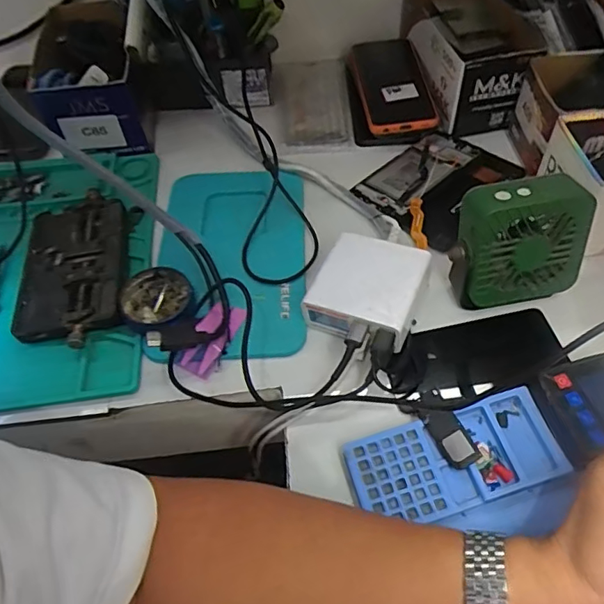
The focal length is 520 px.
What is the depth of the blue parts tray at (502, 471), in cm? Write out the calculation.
Edges: (344, 465), (572, 465)
Real size: about 16.7 cm
Size in the image = 572 - 344 = 228 px
Distance from the camera = focal length * real size / size in the image = 520 * 16.7 / 228 = 38.1 cm
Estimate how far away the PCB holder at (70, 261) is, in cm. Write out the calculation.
Edges: (79, 202), (79, 347)
Real size: about 13.4 cm
Size in the image = 347 - 202 = 145 px
Distance from the camera = focal length * real size / size in the image = 520 * 13.4 / 145 = 48.1 cm
